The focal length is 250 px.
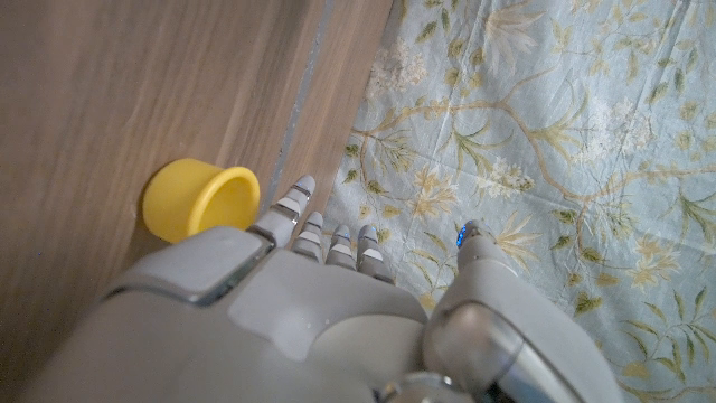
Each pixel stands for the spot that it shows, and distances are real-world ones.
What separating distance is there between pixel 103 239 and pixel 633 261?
29.08 inches

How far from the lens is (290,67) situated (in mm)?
219

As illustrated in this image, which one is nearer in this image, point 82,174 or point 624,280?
point 82,174

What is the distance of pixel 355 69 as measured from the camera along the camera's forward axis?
404 millimetres

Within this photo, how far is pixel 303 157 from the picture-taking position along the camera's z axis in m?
0.32

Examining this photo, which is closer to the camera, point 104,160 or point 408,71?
point 104,160

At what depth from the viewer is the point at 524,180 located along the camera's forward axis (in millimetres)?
485

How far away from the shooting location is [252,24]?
0.16 m

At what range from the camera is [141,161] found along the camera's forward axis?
0.394ft

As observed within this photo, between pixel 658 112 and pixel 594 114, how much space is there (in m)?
0.11

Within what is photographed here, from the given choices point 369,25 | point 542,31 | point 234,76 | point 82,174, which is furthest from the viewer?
point 542,31

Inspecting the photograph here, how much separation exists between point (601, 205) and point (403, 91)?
0.43 metres

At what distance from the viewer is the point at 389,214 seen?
1.701 feet

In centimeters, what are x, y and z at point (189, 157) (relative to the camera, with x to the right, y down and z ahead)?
(-10.2, -2.9, 14.7)

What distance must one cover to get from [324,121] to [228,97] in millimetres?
198

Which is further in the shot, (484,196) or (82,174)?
(484,196)

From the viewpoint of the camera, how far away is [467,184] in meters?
0.50

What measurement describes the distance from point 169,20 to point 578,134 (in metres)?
0.60

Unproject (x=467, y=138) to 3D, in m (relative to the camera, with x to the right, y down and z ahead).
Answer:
(0.207, -0.131, 0.492)

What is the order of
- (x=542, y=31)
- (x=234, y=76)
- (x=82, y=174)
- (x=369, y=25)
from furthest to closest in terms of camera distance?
(x=542, y=31) > (x=369, y=25) > (x=234, y=76) > (x=82, y=174)

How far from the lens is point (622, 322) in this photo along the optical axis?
1.610 feet

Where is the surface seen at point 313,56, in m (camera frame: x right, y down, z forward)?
(-0.050, -0.145, 0.254)

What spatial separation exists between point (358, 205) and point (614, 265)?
1.665 feet
